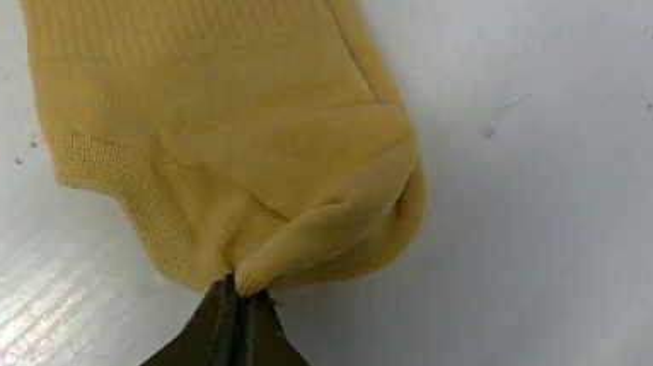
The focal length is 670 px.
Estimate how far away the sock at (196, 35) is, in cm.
16.5
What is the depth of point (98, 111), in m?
0.151
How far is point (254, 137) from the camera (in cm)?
15.0
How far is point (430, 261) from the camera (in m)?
0.167
